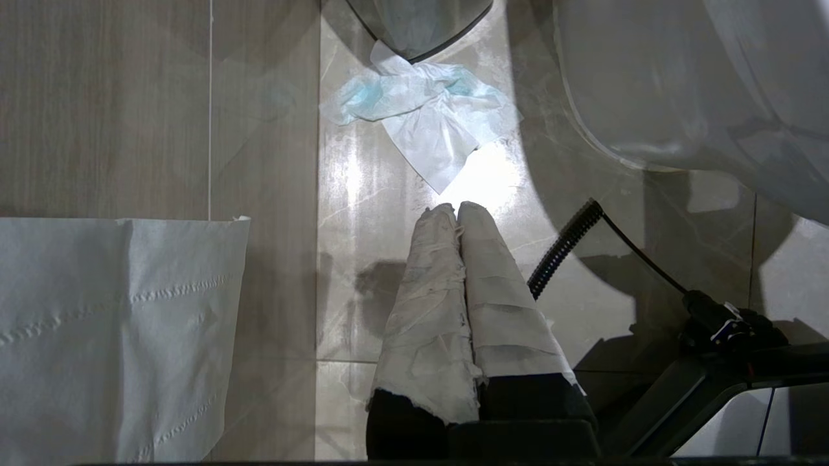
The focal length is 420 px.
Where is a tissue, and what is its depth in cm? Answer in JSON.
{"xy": [444, 114], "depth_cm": 59.1}
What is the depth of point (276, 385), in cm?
48.1
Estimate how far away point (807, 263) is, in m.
0.581
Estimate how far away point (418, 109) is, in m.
0.591
